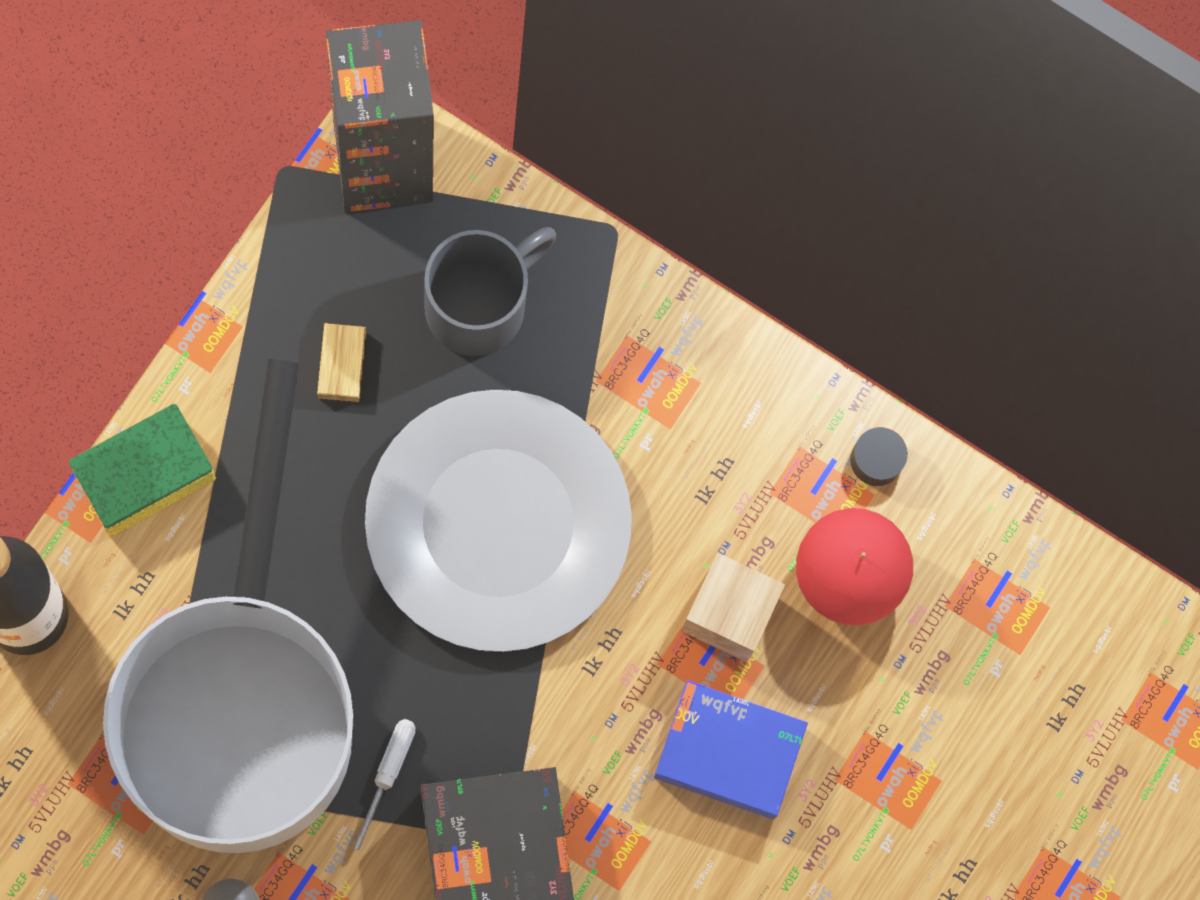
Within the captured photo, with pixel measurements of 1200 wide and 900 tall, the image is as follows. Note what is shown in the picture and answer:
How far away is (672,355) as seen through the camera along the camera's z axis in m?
2.377

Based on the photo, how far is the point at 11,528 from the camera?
10.638 ft

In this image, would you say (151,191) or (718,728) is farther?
(151,191)

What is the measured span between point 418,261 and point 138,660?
366mm

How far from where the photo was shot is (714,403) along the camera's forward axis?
2371 millimetres

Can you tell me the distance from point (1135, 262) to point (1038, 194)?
97mm

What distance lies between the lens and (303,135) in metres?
3.348

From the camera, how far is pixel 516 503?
234.2cm

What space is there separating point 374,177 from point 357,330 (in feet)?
0.381

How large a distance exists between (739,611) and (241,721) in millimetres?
363

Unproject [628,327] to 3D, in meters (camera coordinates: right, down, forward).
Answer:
(0.021, -0.090, 2.380)

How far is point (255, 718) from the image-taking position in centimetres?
229.8

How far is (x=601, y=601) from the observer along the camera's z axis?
7.604 ft

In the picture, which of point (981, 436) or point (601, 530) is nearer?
point (601, 530)

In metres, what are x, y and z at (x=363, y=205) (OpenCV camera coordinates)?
(-0.174, -0.180, 2.375)

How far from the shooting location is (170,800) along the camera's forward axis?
2.282 m
